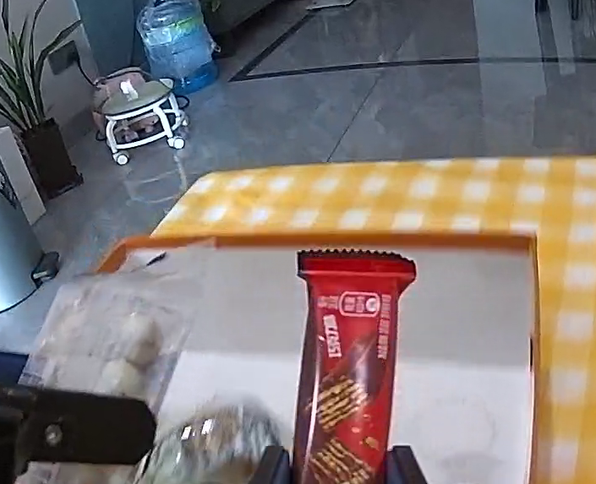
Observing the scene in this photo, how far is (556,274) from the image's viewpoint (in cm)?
48.5

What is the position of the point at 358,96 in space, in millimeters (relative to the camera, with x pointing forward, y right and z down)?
(2040, 191, -479)

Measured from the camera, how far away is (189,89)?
2416 millimetres

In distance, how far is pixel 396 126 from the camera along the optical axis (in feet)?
5.87

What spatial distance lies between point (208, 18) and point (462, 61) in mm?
1084

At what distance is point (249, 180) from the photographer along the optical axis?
741mm

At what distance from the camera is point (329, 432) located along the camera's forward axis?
0.14 meters

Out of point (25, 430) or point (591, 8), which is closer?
point (25, 430)

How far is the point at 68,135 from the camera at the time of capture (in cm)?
224.0

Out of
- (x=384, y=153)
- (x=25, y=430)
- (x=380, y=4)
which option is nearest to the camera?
(x=25, y=430)

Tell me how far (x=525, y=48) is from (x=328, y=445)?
235.4cm

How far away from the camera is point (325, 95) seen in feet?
6.89

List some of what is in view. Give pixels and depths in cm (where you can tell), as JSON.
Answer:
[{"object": "box", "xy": [462, 349]}, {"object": "red chocolate-stick packet", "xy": [350, 361], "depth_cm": 14.5}]

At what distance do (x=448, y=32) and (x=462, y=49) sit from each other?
24.5 centimetres

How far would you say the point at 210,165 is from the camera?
183.2cm

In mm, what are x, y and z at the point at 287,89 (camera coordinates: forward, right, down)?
(2231, -40, -545)

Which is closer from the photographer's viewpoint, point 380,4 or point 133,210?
point 133,210

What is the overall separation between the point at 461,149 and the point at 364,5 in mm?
1839
